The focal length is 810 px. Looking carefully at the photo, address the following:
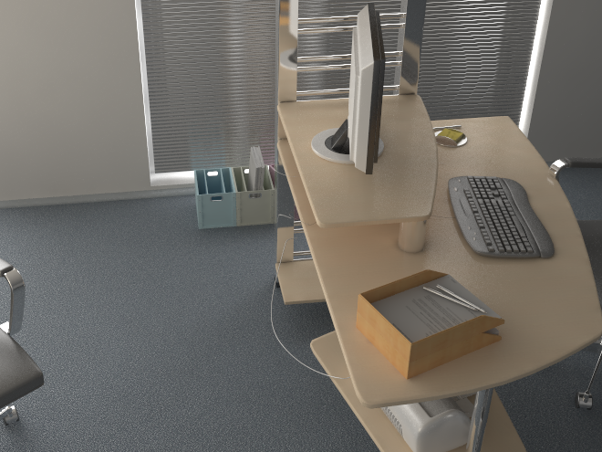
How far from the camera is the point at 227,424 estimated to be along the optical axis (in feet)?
9.49

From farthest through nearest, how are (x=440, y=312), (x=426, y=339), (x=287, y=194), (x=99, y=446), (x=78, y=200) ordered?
1. (x=78, y=200)
2. (x=287, y=194)
3. (x=99, y=446)
4. (x=440, y=312)
5. (x=426, y=339)

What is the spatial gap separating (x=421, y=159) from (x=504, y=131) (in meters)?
0.68

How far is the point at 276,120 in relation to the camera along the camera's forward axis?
3.12m

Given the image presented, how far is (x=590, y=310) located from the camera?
232 cm

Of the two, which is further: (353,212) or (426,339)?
(353,212)

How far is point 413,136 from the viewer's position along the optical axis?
2.83m

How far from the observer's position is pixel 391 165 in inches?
105

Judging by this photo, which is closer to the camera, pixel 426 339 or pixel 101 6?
pixel 426 339

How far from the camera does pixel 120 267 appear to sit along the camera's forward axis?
11.9 feet

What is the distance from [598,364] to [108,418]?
5.87 feet

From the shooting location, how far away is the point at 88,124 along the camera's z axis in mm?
3880

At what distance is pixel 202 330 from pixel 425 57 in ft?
5.94

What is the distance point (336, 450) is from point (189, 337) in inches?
31.1

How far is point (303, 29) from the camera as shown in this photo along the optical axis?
294cm

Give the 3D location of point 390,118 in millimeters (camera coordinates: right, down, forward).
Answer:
(325, -391, 2949)

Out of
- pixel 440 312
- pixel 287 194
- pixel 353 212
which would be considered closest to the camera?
pixel 440 312

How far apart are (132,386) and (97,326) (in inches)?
15.4

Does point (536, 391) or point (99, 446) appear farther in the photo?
point (536, 391)

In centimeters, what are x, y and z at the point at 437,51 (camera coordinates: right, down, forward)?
(68, -87, 407)

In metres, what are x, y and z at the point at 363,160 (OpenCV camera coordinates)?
(0.19, -0.20, 2.50)

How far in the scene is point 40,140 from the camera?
3879mm

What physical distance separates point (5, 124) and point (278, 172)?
1.48 meters
